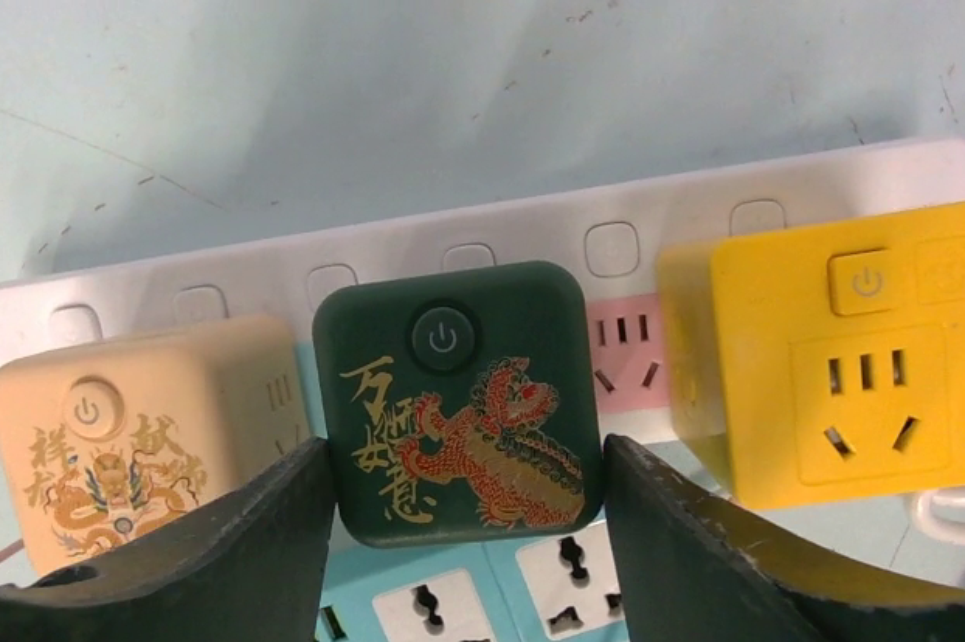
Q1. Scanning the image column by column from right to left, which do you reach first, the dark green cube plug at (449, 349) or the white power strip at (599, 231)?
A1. the white power strip

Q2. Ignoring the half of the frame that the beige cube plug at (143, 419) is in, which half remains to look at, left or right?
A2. right

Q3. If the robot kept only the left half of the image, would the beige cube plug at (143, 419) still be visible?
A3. yes

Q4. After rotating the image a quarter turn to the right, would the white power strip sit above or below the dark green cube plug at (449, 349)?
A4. below

